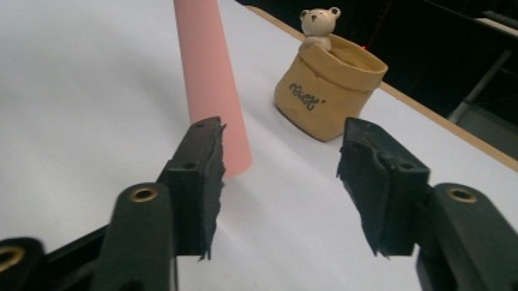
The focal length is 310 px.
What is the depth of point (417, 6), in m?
1.013
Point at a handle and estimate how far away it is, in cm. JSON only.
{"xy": [206, 58], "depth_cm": 18.2}
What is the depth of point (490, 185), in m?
0.311
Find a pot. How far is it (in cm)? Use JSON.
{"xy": [325, 85], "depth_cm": 25.8}
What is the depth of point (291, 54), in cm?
45.6
